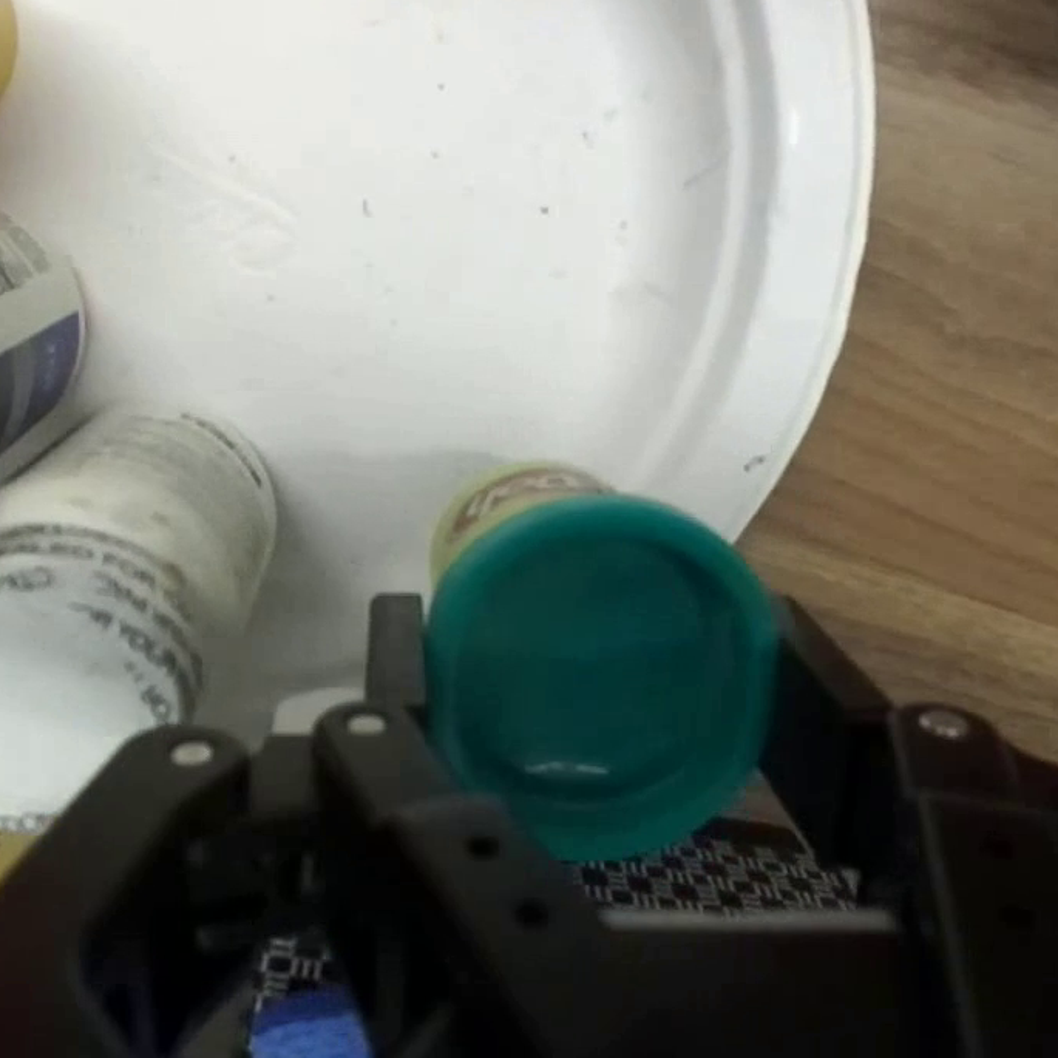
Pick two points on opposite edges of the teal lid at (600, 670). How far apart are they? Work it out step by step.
Actual size ≈ 4.9 cm
Edge pixels: (588, 862), (612, 488)
Size in pixels = √((612 - 588)² + (862 - 488)²) = 375 px
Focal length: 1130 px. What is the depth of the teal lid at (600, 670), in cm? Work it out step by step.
Distance = focal length · actual size / size in pixels = 1130 · 4.9 / 375 = 14.8 cm
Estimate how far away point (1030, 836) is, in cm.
9.8
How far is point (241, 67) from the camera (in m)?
0.198
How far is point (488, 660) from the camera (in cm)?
15.7
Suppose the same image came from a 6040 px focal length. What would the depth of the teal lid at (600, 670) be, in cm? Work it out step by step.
Distance = focal length · actual size / size in pixels = 6040 · 4.9 / 375 = 78.9 cm
